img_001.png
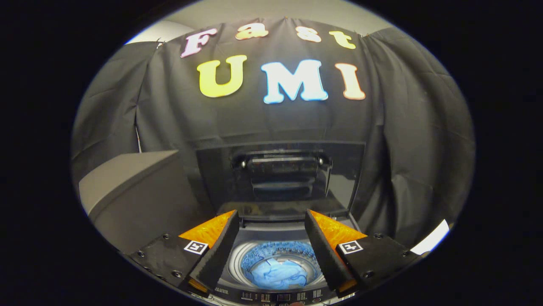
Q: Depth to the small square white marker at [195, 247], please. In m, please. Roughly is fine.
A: 0.06 m
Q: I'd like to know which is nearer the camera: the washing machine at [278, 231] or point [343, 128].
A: The washing machine at [278, 231]
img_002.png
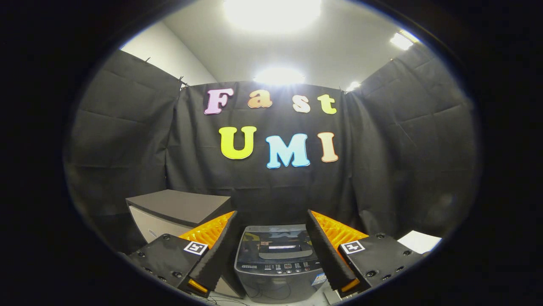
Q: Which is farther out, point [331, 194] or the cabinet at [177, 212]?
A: Point [331, 194]
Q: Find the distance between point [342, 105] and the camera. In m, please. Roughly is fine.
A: 1.24 m
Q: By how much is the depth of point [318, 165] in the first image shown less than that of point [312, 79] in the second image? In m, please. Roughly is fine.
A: 2.13 m
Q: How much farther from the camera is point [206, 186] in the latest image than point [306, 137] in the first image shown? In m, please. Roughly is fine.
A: 0.29 m
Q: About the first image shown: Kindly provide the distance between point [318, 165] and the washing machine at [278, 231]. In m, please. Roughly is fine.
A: 0.21 m
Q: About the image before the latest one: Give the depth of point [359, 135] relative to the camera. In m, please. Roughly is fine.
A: 0.72 m
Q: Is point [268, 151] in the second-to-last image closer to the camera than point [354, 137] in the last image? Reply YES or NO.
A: YES
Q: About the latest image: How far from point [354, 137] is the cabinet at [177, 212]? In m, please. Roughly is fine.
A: 1.36 m
